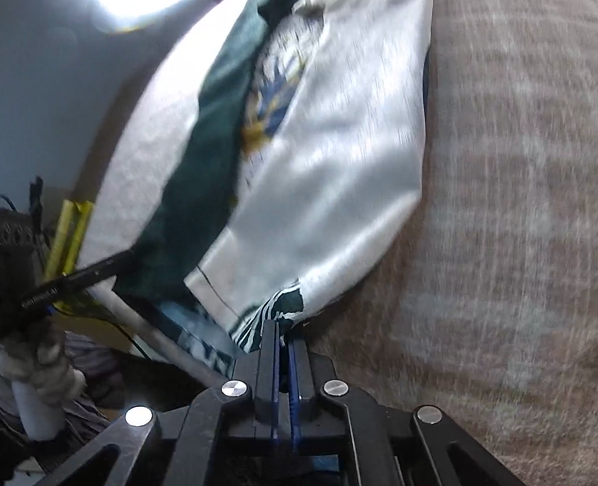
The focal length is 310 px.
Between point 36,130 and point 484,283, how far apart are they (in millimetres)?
2814

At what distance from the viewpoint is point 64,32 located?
1447 millimetres

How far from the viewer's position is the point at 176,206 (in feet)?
0.855

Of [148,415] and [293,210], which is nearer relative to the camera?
[148,415]

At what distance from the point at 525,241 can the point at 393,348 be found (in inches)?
2.97

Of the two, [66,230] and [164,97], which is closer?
[164,97]

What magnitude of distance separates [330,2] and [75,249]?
0.798 m

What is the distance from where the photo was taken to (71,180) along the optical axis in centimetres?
205.0

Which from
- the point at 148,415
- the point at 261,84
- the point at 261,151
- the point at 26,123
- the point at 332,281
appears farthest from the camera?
the point at 26,123

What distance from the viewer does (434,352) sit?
114mm

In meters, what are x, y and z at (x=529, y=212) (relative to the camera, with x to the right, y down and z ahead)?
(0.103, -0.014, 0.106)

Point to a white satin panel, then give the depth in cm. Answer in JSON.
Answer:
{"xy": [338, 142], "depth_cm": 17.7}

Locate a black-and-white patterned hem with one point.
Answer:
(274, 316)

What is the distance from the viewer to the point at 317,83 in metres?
0.206

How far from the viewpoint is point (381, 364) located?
0.411 ft

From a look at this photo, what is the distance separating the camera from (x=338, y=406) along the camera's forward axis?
6.8cm

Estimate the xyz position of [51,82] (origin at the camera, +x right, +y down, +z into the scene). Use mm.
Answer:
(-1955, -1320, 1585)

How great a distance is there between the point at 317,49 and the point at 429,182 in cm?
16.3

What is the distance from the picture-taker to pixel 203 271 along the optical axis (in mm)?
184
